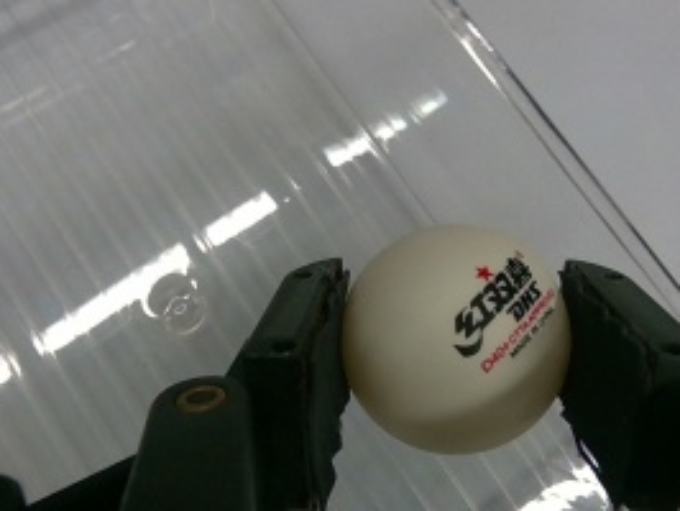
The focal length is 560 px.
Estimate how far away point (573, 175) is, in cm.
18.0
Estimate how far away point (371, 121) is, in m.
0.177
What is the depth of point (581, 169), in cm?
18.1
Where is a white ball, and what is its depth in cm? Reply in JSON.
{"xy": [456, 330], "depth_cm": 8.3}
